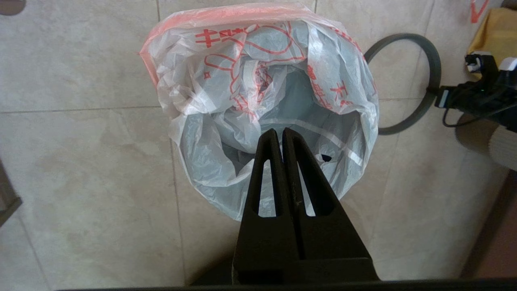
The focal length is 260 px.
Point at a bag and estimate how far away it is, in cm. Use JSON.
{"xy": [225, 91], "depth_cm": 27.0}
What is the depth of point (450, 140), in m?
0.798
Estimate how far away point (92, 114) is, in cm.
50.2
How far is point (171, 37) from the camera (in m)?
0.276
